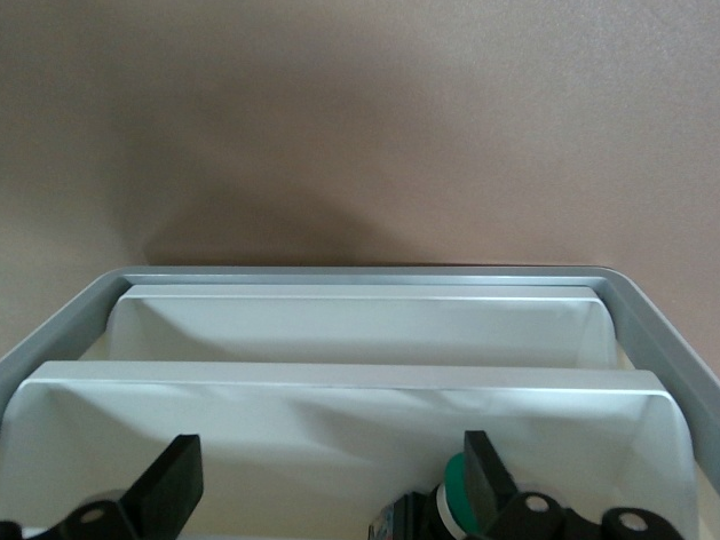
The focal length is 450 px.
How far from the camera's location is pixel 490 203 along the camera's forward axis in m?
0.221

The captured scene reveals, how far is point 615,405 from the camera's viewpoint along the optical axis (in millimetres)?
160

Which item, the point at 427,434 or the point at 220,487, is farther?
the point at 220,487

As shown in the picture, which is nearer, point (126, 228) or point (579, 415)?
point (579, 415)

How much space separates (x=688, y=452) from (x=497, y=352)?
8.9cm

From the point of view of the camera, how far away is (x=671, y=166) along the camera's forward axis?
0.662 ft

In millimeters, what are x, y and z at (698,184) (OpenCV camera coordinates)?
(159, -40, 205)

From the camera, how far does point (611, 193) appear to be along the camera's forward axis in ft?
0.694

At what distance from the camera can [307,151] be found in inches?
8.58

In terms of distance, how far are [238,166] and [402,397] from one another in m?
0.140

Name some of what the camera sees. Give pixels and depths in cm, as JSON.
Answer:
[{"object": "white tray drawer", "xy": [338, 390], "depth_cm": 16.8}]

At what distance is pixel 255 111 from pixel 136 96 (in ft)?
0.192

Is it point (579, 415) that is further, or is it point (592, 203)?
point (592, 203)

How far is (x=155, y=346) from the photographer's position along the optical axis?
239mm

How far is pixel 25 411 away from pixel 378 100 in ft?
0.632

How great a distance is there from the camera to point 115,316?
0.225 metres

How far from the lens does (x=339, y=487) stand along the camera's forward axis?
190 mm

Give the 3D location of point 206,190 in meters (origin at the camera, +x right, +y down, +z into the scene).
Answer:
(-0.081, -0.042, 0.235)
